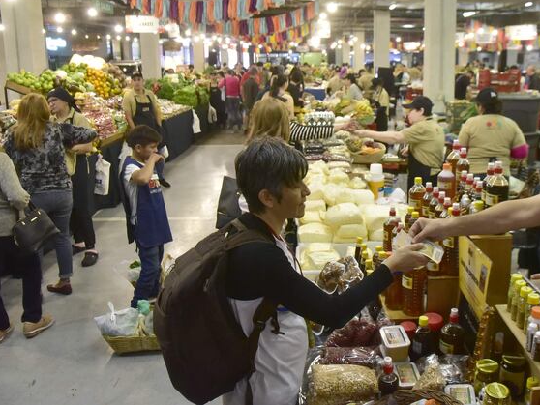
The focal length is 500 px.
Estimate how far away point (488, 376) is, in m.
1.860
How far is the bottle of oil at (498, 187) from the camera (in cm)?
256.1
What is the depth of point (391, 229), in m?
2.826
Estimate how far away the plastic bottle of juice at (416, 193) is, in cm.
299.6
